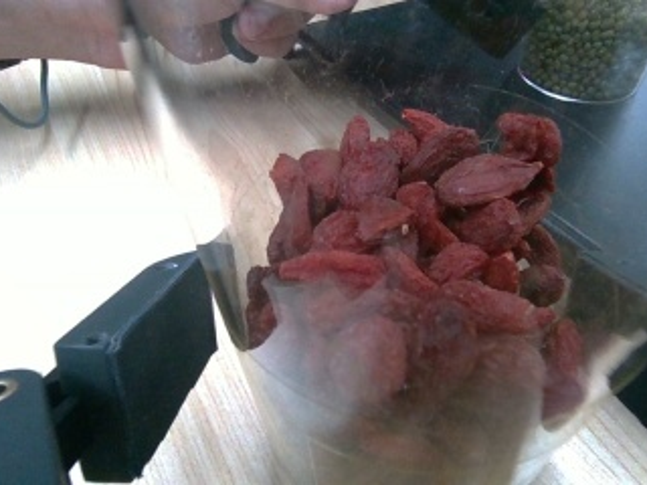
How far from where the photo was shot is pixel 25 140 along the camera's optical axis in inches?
8.82

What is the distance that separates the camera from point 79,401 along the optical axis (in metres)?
0.064

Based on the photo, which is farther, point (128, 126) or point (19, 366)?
point (128, 126)

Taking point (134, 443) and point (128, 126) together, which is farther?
point (128, 126)

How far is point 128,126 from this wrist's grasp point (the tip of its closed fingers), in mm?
178

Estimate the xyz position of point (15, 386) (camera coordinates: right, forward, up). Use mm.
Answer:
(-39, 59, -19)

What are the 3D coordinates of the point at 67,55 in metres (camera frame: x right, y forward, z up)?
(-0.114, 0.205, 0.084)

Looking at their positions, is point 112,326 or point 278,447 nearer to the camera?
point 112,326

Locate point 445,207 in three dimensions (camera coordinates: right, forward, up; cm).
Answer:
(1.7, 6.0, 0.5)

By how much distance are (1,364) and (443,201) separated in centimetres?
14.1

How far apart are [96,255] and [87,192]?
0.041m

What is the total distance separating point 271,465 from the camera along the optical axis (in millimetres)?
111

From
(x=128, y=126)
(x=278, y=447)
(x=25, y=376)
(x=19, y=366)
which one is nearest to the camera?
(x=25, y=376)

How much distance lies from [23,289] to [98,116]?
0.388 ft

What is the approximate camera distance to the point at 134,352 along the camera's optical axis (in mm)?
66

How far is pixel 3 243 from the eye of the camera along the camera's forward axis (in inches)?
6.80

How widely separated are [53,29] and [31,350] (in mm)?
138

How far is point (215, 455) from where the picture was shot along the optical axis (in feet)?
0.374

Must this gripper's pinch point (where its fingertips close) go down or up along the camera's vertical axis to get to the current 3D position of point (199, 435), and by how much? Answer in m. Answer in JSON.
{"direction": "down", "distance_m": 0.044}

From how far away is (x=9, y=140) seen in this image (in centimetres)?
22.4

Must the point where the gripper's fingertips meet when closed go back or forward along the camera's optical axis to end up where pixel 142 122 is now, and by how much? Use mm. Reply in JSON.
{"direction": "forward", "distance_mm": 121}

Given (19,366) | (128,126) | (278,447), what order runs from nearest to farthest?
(278,447)
(19,366)
(128,126)

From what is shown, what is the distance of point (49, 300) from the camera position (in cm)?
15.2

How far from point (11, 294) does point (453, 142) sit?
15.7cm

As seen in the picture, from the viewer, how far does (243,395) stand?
0.125 m

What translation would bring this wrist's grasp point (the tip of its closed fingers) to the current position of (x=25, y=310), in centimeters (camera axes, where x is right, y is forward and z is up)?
(-11.4, 3.8, -1.6)

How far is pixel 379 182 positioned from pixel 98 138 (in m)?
0.203
